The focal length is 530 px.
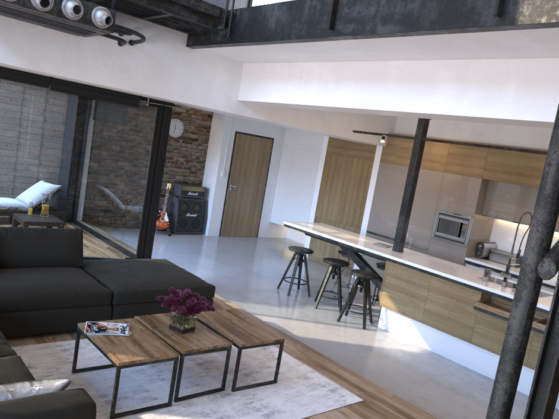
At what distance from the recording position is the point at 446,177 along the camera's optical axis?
25.1ft

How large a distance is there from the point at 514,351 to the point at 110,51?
5480 mm

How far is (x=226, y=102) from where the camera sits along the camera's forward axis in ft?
21.0

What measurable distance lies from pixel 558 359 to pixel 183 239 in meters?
9.38

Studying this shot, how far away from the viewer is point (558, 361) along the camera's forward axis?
553 mm

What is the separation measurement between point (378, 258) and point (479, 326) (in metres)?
1.72

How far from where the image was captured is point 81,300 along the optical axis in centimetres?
413

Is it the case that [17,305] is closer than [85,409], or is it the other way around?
[85,409]

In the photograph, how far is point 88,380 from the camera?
3.46 meters

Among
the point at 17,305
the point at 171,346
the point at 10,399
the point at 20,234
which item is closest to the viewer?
the point at 10,399

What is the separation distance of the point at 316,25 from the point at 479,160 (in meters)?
3.93

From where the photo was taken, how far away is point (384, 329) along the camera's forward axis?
6.31 metres

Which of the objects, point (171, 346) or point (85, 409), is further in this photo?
point (171, 346)

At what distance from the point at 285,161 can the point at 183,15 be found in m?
6.21

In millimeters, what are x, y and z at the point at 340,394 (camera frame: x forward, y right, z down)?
(3885, 451, 1374)

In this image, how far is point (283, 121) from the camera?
7.04m

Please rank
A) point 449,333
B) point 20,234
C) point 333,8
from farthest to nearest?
point 449,333 → point 20,234 → point 333,8

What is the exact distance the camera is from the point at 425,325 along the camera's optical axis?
5.89 meters

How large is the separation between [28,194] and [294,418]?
168 inches

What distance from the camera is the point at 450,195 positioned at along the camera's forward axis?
760 centimetres

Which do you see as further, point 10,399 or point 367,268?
point 367,268

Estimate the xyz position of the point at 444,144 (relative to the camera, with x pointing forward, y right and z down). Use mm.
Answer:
(7713, 2422, -956)

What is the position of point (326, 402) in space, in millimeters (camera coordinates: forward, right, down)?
(3722, 331, 1371)
